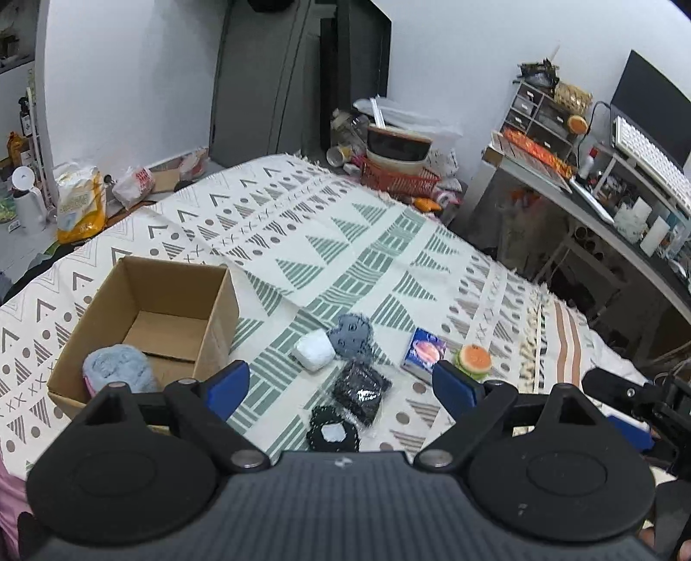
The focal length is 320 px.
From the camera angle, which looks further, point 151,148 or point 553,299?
point 151,148

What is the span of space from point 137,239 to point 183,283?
0.673 feet

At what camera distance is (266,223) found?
0.562 meters

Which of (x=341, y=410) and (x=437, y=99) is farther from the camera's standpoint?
(x=437, y=99)

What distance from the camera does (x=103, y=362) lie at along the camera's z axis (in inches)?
9.76

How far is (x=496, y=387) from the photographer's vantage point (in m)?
0.091

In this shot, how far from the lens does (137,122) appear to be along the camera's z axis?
107.8 centimetres

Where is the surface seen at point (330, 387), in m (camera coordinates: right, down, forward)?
(-0.014, 0.116, 0.363)

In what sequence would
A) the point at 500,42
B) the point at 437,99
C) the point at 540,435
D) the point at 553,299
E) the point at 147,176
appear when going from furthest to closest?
the point at 147,176
the point at 437,99
the point at 500,42
the point at 553,299
the point at 540,435

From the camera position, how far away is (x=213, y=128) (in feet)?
4.950

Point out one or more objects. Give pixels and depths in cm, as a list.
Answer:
- patterned bed cover (354, 241): 57.4 cm

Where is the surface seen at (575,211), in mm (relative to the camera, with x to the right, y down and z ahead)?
(476, -155, 517)

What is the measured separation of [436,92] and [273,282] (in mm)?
889

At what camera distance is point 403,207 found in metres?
0.698

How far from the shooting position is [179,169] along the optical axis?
1369mm

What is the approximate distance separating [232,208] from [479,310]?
0.483 m

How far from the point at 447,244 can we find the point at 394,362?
32.7 cm

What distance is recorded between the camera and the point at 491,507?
4.3cm
